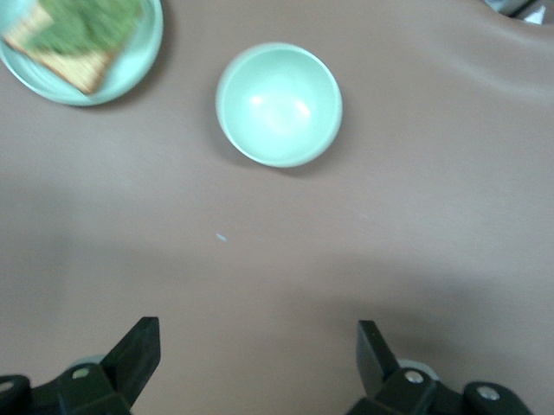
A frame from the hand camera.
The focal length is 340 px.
### To aim the TCP right at the plate near [135, 60], is that up or down in the image?
up

### how far forward must the claw go to be level with the plate near [135, 60]
Give it in mm. Roughly is fine. Digits only.
269

### From the wrist camera, does the plate near [135, 60] show up left or right of the gripper?
left

